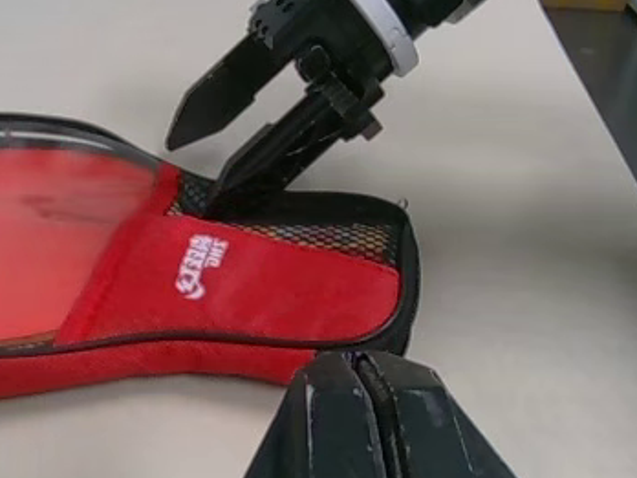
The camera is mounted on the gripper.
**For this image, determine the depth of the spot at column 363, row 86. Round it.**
It's about 12 in away.

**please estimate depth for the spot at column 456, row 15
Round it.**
13 in or so.

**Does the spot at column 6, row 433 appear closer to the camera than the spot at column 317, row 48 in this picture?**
Yes

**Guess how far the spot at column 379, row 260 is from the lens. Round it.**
It's about 12 in away.

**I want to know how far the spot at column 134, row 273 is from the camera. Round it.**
The depth is 11 in.

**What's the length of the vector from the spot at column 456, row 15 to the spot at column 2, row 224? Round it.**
It comes to 9 in.

